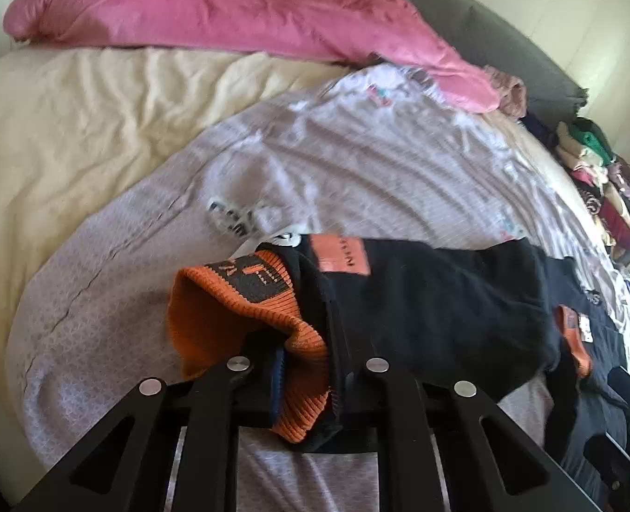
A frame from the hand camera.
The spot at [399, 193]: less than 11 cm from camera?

nope

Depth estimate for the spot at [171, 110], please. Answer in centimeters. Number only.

23.1

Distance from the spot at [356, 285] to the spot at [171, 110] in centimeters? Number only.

24.0

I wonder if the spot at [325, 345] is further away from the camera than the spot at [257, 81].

nope

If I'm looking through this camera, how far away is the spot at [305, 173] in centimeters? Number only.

22.4

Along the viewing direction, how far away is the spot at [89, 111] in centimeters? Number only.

19.3

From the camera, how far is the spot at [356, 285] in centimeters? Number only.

15.9

